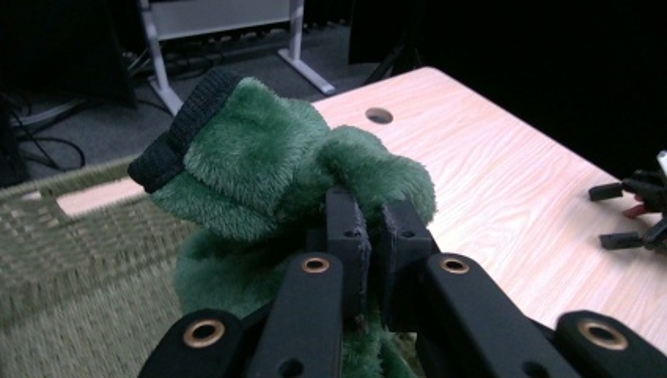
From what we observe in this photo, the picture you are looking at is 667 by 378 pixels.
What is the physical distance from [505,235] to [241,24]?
5.432 ft

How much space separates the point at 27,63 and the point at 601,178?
1809 mm

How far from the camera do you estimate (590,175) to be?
22.55 inches

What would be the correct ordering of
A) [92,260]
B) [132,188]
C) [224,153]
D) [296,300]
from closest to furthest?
[296,300] < [224,153] < [92,260] < [132,188]

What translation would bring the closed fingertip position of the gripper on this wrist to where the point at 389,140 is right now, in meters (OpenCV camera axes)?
(0.081, -0.086, 0.444)

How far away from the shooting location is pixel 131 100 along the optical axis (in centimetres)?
128.6

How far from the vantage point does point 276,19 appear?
1.788 metres

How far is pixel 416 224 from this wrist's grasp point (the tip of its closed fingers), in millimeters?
32

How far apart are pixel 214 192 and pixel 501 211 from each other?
0.461 metres

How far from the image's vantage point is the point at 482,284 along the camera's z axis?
0.217 ft

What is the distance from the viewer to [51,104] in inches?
58.34

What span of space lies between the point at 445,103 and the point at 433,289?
25.78 inches

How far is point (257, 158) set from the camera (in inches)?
4.48

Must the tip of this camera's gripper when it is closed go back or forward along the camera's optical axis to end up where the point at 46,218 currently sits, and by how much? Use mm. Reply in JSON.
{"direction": "forward", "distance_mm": 183}

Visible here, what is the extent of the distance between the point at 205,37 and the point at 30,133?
1.006 metres

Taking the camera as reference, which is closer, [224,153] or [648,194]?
[224,153]

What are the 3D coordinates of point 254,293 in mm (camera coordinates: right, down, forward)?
(-28, 37, 121)

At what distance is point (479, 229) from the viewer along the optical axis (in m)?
0.455

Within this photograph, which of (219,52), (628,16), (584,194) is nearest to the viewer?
(584,194)

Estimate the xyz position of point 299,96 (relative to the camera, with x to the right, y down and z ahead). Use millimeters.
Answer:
(-177, -481, 1780)

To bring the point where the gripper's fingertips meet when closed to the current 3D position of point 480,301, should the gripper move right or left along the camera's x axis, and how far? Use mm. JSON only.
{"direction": "right", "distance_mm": 17}

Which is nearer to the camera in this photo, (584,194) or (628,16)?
(584,194)

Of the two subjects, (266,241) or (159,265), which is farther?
(159,265)

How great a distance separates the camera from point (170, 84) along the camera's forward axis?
169.7 cm

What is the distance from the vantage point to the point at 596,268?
1.441 ft

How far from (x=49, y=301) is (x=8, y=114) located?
1.460 metres

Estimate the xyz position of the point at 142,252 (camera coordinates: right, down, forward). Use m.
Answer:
(-0.203, 0.067, 0.360)
